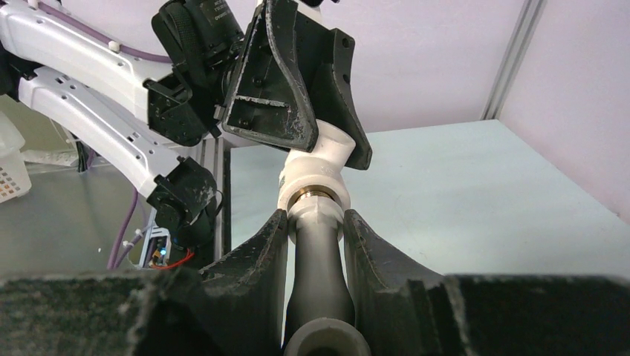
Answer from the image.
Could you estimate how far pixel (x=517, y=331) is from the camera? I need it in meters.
about 0.030 meters
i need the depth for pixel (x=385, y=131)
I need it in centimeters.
about 80.7 centimeters
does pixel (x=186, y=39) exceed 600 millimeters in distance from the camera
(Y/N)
N
